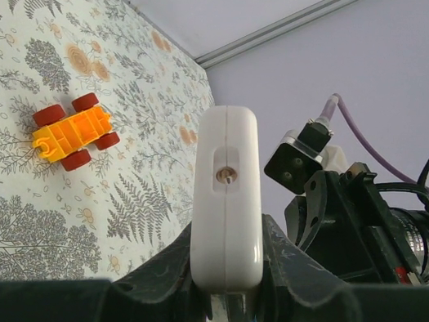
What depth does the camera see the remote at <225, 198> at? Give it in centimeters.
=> About 8.4 centimeters.
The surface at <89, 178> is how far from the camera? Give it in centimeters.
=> The camera is 39.5 centimeters from the surface at <89, 178>.
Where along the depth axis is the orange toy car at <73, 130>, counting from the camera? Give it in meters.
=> Around 0.364 meters.
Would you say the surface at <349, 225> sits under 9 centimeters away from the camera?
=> Nope.
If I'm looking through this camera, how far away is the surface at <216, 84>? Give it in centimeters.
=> The depth is 96.7 centimeters.
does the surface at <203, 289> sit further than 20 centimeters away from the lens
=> Nope.
